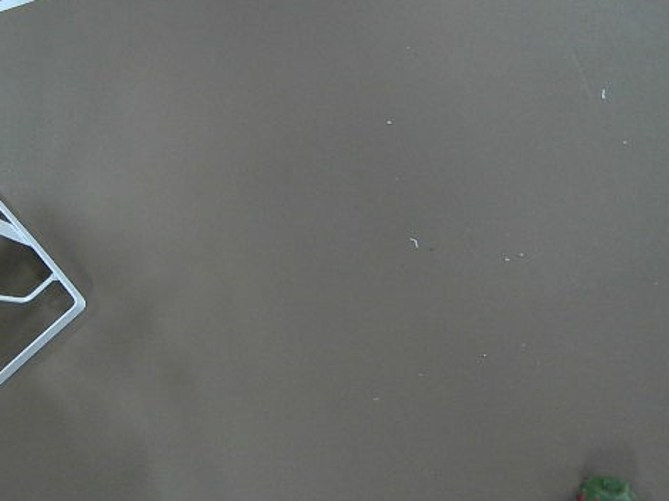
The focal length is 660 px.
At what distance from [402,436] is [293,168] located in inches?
7.49

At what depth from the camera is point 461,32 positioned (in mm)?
469

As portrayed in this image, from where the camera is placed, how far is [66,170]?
464 mm

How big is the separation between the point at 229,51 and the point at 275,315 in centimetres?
19.4

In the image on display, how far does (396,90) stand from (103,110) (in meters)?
0.211

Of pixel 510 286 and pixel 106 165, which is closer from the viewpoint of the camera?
pixel 510 286

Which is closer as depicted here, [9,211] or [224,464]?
[224,464]

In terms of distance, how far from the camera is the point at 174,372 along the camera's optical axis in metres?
0.433

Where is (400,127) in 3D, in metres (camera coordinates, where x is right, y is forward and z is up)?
(0.046, 0.458, 0.085)

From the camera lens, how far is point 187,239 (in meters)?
0.450

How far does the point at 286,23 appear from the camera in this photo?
478 millimetres

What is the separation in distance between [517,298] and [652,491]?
0.452ft

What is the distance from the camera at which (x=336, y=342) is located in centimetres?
43.2

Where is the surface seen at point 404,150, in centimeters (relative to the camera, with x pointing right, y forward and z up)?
(4.8, 45.4, 6.9)

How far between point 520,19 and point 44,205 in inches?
14.20

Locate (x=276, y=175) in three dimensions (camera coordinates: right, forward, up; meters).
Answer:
(-0.040, 0.456, 0.052)

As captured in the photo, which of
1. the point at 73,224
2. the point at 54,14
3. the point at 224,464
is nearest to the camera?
the point at 224,464

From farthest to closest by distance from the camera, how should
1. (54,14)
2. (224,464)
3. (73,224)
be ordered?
(54,14), (73,224), (224,464)

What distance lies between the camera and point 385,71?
0.466 m

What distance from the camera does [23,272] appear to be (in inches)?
17.71

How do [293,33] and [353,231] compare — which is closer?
[353,231]

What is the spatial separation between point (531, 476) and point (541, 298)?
0.359ft

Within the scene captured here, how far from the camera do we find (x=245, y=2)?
48.3cm
